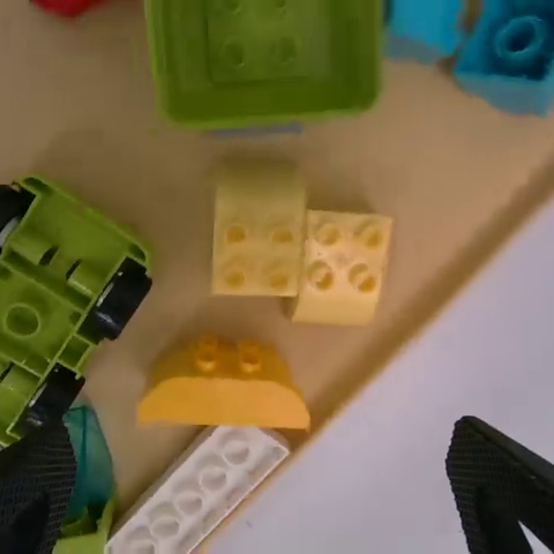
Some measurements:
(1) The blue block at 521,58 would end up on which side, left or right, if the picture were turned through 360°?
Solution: Right.
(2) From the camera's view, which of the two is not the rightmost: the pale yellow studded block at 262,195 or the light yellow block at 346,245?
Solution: The pale yellow studded block.
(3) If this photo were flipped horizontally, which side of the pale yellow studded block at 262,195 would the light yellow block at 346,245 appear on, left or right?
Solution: Left.
